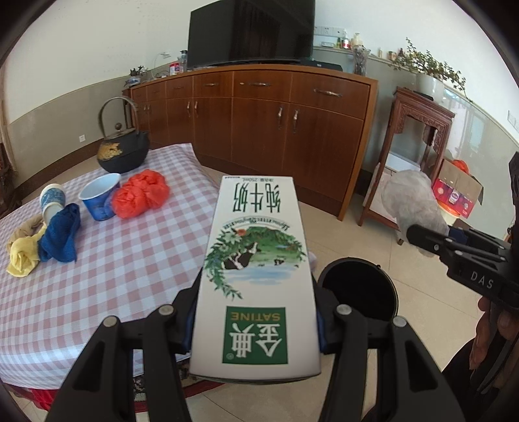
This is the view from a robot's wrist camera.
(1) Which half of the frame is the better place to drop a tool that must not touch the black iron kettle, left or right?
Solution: Right
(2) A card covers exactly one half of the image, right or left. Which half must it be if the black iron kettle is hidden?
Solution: Left
